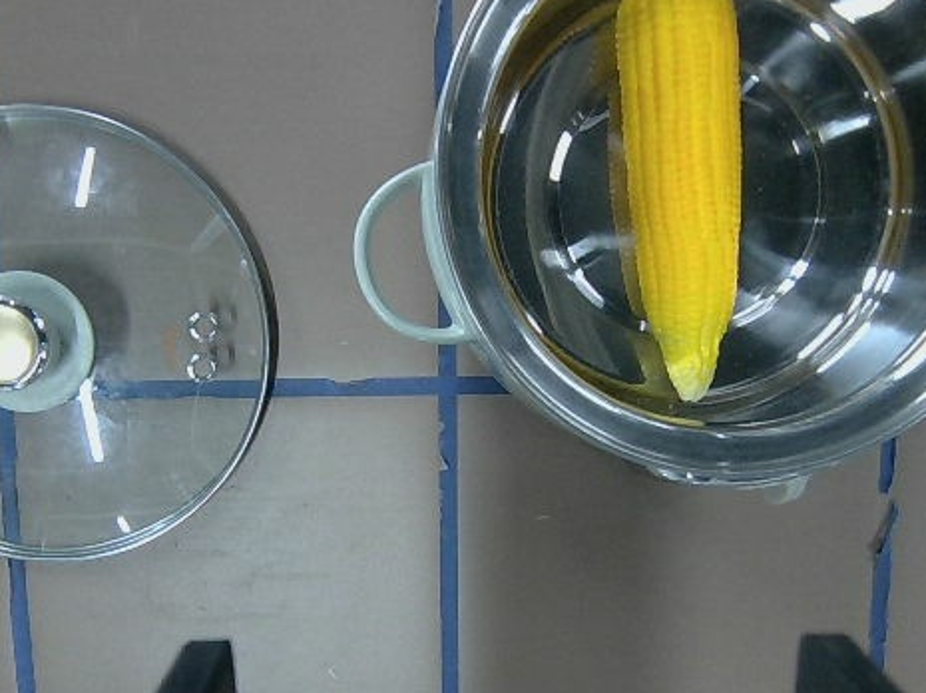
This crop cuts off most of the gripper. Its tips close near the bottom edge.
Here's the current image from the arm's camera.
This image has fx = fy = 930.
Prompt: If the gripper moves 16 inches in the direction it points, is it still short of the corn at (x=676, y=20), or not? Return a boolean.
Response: false

